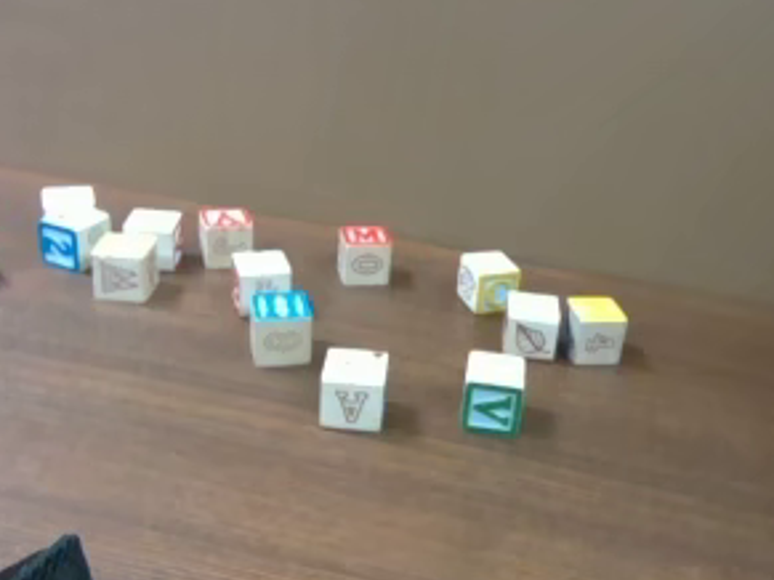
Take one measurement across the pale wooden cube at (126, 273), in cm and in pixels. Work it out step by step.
Physical span ≈ 4.0 cm
Opposite edges: (126, 235), (126, 301)
Span in the image = 301 - 235 = 66 px
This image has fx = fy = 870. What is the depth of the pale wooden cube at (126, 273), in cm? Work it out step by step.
Depth = focal length * physical span / span in the image = 870 * 4.0 / 66 = 52.7 cm
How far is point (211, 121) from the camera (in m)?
0.639
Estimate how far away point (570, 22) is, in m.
0.574
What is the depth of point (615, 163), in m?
0.611
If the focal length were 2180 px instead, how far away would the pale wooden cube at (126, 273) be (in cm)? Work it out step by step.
Depth = focal length * physical span / span in the image = 2180 * 4.0 / 66 = 132.1 cm
